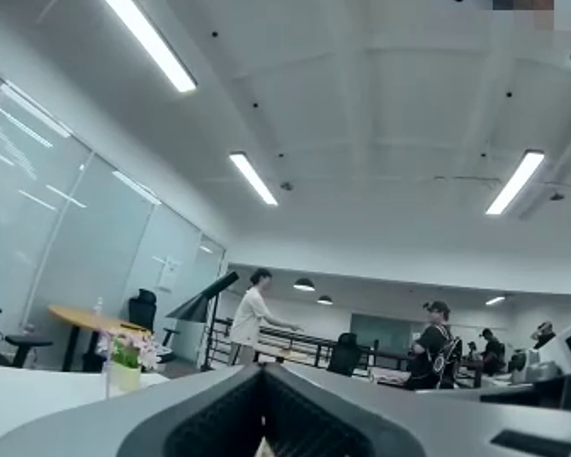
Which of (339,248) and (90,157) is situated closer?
(90,157)

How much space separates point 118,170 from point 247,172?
154.7cm

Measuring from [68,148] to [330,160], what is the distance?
3.506m

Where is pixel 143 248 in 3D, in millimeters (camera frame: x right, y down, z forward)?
(-1791, 253, 2922)

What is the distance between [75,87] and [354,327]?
7015 mm

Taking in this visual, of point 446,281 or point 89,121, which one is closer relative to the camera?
point 89,121

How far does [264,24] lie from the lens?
2176mm

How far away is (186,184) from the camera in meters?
3.664

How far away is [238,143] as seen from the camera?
3643 mm

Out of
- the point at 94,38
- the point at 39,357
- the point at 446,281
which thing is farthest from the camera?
the point at 446,281

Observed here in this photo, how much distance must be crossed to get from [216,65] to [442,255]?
4.248 meters

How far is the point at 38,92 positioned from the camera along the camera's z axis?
157.0 cm

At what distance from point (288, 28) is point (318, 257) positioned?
3.353 m

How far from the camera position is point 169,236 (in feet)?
11.033

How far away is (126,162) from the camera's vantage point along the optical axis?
263.6 cm

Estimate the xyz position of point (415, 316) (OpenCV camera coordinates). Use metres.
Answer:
(3.214, 2.126, 5.806)

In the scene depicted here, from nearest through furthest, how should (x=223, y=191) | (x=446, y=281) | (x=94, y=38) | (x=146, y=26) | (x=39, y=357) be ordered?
(x=146, y=26), (x=39, y=357), (x=94, y=38), (x=446, y=281), (x=223, y=191)

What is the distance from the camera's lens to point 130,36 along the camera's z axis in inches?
84.01

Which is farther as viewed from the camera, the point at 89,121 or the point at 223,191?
the point at 223,191

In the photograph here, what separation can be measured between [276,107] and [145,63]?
174.3cm

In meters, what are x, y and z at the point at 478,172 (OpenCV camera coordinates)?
(2.887, -0.843, 3.380)

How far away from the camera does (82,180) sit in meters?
2.123

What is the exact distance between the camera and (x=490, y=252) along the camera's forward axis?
373.0cm
